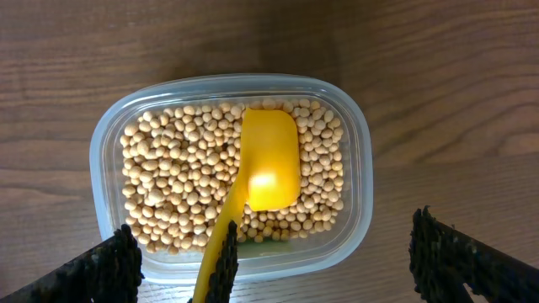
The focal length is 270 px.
Determine how far the end effector tips are from the yellow scoop at column 266, row 183.
[1] 1.3 inches
[2] 0.8 inches
[3] 2.3 inches
[3] 2.3 inches
How far from the tips of my gripper is the bowl at column 272, row 260?
[1] 3.1 inches
[2] 0.9 inches
[3] 0.5 inches
[4] 1.7 inches
[1] 3.1 inches
